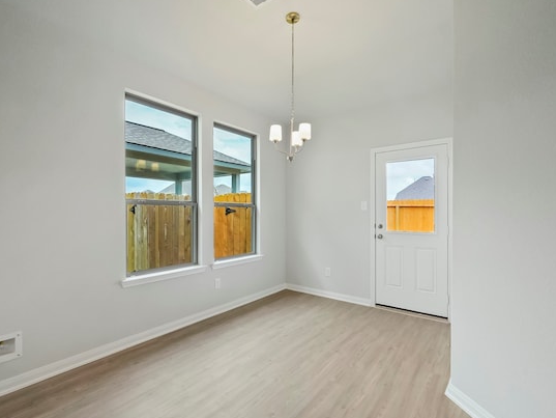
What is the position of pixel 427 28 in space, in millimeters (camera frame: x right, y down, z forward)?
(1163, -1415, 2273)

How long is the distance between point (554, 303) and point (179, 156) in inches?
126

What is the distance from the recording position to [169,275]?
2.92m

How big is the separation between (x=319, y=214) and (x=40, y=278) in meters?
3.38

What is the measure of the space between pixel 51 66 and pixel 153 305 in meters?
2.26

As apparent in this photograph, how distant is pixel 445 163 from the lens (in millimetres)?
3468

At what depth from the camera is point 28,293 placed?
1.99 metres

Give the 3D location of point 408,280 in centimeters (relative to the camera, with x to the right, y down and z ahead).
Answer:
(165, 91, 370)

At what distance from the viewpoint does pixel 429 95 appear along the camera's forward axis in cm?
354

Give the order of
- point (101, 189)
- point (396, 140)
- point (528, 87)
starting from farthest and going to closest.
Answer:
point (396, 140), point (101, 189), point (528, 87)

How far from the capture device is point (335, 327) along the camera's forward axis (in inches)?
125

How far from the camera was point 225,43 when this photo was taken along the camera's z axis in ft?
7.92

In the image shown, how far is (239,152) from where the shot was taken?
404cm

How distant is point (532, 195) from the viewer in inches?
60.8

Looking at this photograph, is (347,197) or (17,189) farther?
(347,197)

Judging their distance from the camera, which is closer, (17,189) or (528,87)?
(528,87)

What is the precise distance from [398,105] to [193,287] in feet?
11.3

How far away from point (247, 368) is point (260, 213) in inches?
89.1

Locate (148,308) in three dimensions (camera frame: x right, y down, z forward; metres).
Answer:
(-1.30, 0.99, 2.76)

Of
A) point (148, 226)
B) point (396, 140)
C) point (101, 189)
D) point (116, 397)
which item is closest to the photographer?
point (116, 397)

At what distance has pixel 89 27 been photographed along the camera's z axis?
7.04 ft

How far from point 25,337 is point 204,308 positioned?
66.3 inches

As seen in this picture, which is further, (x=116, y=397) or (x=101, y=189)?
(x=101, y=189)
